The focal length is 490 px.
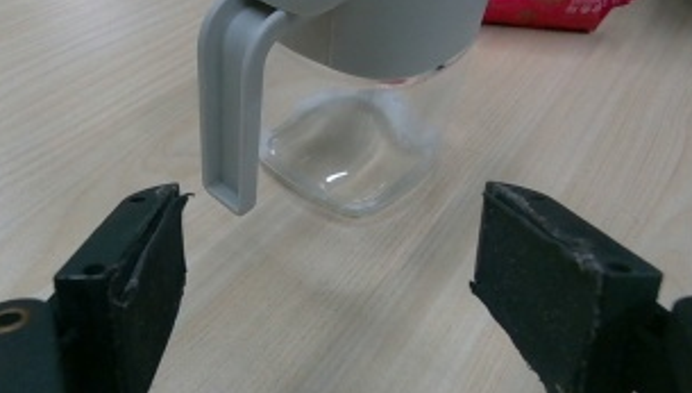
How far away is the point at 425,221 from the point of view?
8.24 inches

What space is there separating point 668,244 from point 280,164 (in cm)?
16.5

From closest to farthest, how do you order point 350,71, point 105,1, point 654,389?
point 654,389, point 350,71, point 105,1

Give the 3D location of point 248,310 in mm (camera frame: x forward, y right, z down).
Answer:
(172, -35, 40)

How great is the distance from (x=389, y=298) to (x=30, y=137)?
0.182 metres

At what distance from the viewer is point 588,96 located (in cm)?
28.7

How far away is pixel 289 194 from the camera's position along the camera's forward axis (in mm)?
212

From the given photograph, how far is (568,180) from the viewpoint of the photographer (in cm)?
23.7

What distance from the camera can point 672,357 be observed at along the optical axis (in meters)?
0.066

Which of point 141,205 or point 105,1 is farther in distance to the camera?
point 105,1

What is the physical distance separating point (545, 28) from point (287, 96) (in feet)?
0.617

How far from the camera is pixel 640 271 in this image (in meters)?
0.072

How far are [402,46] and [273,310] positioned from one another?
0.321 ft

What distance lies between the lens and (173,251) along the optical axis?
90 mm

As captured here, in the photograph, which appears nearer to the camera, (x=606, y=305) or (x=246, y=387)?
(x=606, y=305)

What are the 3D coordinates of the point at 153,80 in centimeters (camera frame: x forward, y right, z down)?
(25.9, -10.6, -6.3)

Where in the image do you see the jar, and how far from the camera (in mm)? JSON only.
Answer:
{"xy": [357, 146], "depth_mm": 237}

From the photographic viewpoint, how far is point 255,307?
0.567 ft
